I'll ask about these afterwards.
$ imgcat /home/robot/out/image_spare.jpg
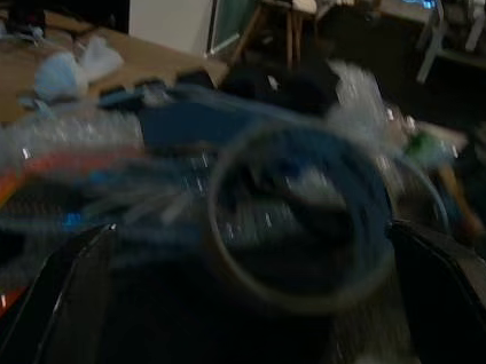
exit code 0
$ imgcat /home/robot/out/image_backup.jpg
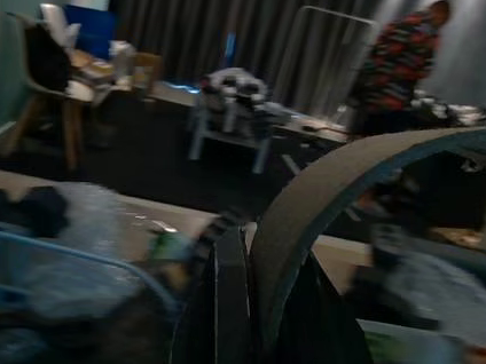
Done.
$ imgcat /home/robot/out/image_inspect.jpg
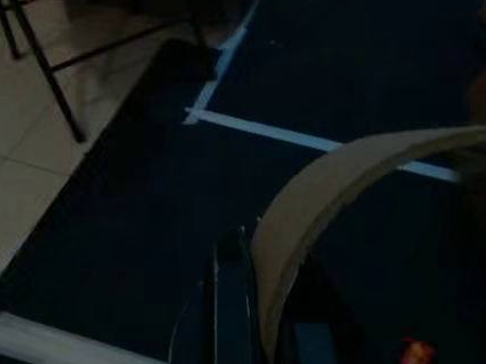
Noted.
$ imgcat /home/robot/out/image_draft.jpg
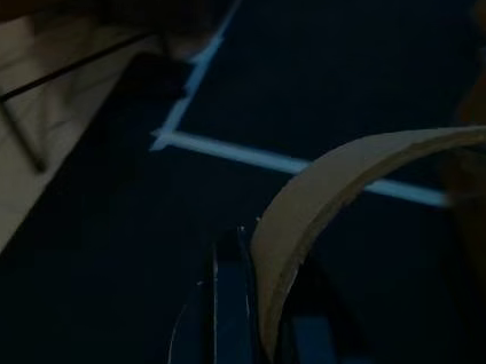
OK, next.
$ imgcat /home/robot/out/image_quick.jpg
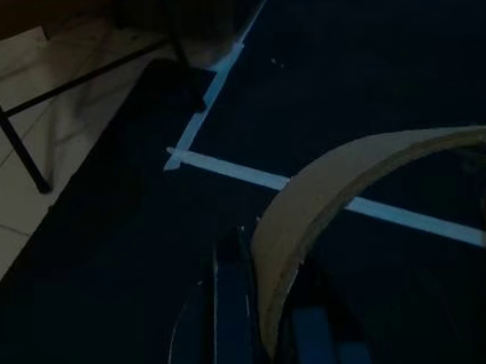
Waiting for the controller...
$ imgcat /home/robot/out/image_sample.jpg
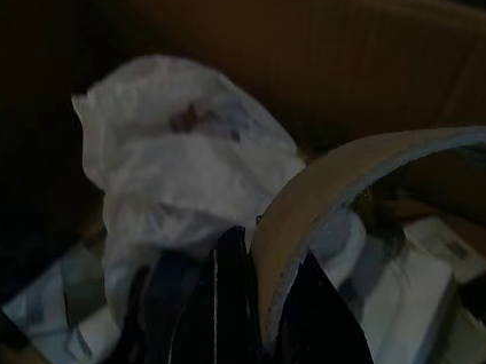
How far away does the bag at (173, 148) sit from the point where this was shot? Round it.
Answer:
~12 in
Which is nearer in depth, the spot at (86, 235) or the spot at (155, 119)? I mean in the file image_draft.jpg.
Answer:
the spot at (86, 235)
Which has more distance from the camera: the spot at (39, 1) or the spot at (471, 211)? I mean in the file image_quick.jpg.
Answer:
the spot at (471, 211)
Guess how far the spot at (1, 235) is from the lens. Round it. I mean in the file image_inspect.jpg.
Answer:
~37 in
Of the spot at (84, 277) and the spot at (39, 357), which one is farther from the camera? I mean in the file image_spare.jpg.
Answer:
the spot at (84, 277)
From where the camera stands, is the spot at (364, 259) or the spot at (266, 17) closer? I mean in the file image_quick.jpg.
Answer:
the spot at (364, 259)
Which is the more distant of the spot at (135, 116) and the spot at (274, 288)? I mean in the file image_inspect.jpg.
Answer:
the spot at (135, 116)
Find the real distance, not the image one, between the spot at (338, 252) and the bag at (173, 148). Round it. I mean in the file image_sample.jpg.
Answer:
~5 in
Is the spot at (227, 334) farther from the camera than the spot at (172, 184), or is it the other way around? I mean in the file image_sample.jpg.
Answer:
the spot at (172, 184)
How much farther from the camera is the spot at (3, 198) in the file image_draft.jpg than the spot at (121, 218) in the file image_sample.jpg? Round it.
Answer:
27 in
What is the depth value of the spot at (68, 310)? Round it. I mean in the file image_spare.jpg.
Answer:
~3 in
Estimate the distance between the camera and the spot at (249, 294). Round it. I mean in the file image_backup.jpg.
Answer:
~3 in
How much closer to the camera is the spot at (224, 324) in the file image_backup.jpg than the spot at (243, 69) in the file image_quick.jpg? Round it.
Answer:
44 in
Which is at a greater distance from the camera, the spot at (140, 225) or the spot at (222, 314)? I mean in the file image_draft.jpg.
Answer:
the spot at (140, 225)
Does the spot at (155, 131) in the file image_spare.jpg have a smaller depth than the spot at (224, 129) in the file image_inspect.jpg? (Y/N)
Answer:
Y
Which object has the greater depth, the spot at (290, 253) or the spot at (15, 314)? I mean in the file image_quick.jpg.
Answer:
the spot at (15, 314)
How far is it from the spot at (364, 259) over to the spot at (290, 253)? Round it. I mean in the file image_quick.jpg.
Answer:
~32 in
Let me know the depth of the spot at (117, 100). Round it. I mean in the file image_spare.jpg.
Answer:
~13 in
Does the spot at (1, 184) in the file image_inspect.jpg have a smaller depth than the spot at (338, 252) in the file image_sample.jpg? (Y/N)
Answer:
N
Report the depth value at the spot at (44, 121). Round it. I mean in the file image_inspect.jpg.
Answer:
~45 in
